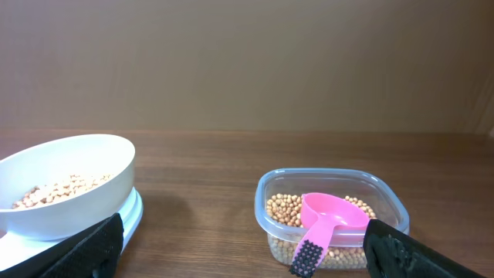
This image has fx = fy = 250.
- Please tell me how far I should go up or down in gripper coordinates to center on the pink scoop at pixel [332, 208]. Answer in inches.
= down by 5.5
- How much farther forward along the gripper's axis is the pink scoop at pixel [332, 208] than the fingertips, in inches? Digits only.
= 7.0
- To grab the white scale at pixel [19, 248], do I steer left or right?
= left
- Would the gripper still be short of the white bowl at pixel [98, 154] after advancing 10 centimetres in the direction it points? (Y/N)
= Y
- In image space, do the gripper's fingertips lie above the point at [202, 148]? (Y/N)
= N
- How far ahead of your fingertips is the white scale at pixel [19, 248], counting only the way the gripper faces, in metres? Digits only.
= 0.127
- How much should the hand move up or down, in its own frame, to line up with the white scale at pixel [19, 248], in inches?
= down by 6.1
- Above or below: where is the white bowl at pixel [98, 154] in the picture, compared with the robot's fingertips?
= above
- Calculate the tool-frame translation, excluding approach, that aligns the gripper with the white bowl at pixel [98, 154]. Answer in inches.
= left by 8.8, down by 4.2
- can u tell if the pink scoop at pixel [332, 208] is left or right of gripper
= right
